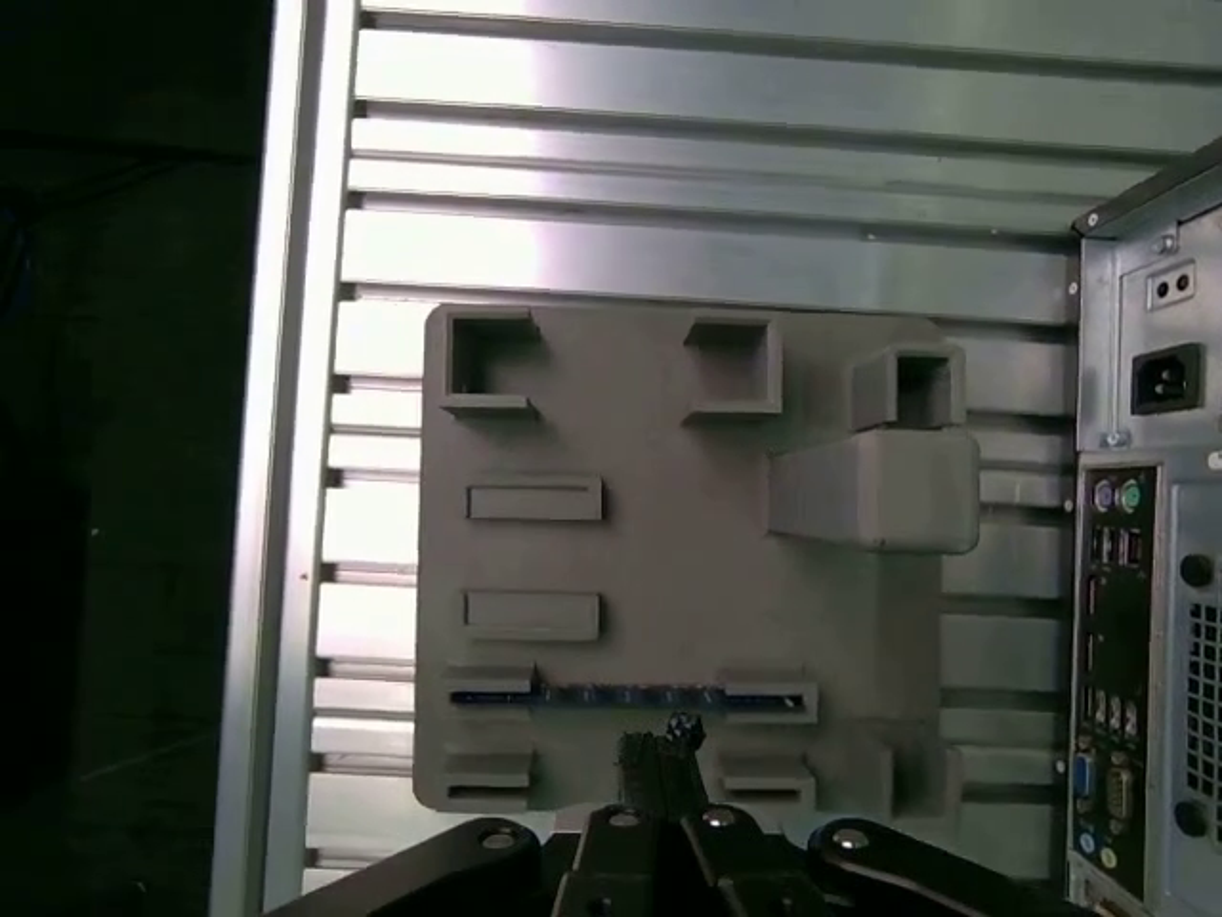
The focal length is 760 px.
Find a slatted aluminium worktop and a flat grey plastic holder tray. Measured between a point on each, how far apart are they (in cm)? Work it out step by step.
Slatted aluminium worktop: at (669, 230), depth ≈ 32.3 cm
Flat grey plastic holder tray: at (631, 461), depth ≈ 31.2 cm
Gap across the image ≈ 10.0 cm
Depth gap = 32.3 - 31.2 = 1.1 cm
Total distance = √(gap across the image² + depth gap²) = √(10.0² + 1.1²) = 10.1 cm
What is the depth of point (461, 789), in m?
0.293
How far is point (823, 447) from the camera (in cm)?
21.7
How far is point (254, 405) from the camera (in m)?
0.317
